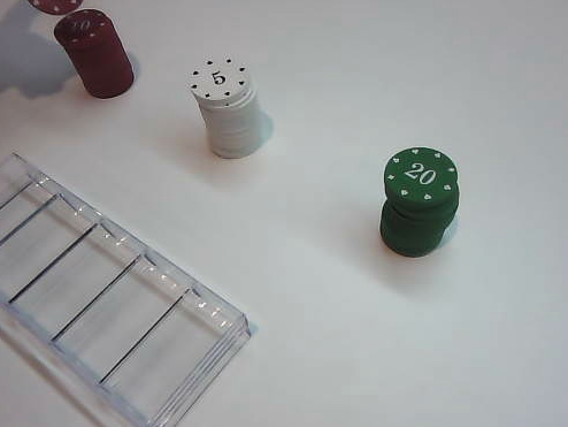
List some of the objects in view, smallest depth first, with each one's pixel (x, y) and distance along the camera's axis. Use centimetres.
1. green poker chip stack: [421, 183], 27.6 cm
2. white poker chip stack: [224, 92], 32.4 cm
3. dark red chip stack: [91, 40], 36.7 cm

